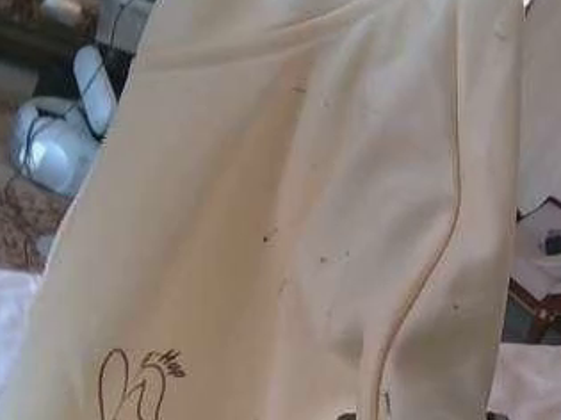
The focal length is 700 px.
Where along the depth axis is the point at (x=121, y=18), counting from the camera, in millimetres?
2803
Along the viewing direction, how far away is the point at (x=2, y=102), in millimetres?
3383
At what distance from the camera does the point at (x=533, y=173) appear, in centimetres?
423.6
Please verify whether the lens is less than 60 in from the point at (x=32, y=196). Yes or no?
No.
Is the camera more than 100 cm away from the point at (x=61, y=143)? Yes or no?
Yes.
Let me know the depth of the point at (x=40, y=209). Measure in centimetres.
257.5
